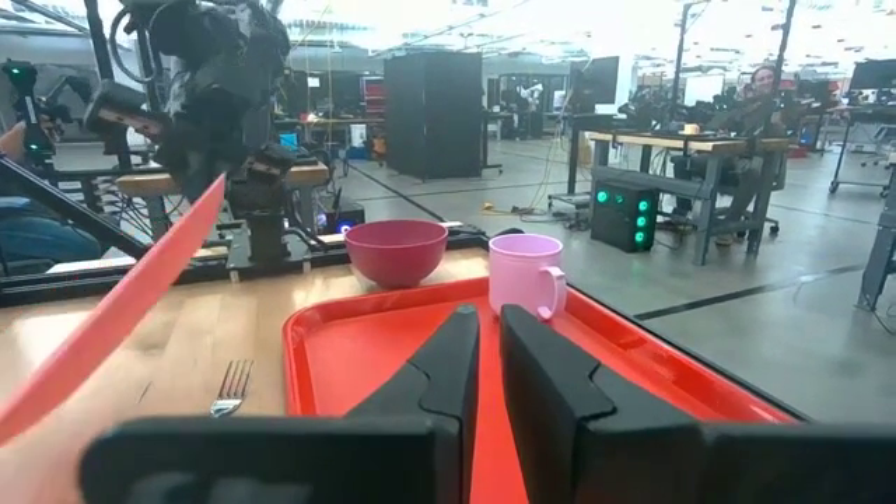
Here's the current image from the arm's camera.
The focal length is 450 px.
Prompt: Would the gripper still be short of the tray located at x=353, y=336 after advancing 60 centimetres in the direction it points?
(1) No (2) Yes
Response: 1

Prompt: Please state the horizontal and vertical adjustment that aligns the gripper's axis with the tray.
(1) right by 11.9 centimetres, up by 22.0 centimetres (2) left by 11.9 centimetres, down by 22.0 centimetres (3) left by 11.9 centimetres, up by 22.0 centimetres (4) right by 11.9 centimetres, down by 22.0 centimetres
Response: 2

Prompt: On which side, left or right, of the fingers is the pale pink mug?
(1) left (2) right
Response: 2

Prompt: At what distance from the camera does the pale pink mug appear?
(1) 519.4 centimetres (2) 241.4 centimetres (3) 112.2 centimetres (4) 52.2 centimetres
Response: 4

